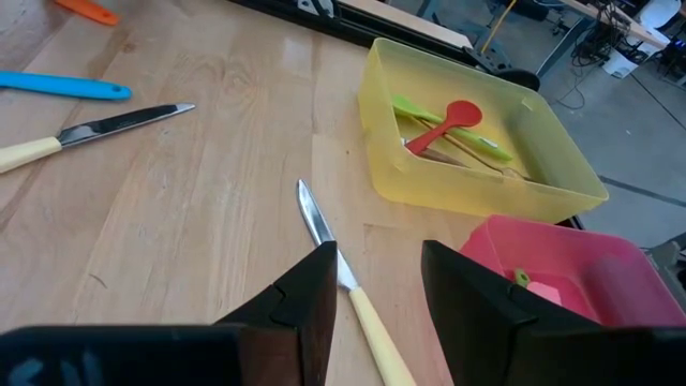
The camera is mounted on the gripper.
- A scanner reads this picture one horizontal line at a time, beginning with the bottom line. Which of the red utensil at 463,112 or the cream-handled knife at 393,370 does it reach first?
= the cream-handled knife
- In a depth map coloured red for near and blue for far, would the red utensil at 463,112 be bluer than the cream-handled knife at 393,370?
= yes
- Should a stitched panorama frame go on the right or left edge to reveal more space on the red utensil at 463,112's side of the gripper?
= right
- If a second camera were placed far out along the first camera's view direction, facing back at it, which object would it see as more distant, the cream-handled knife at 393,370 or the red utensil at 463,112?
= the cream-handled knife
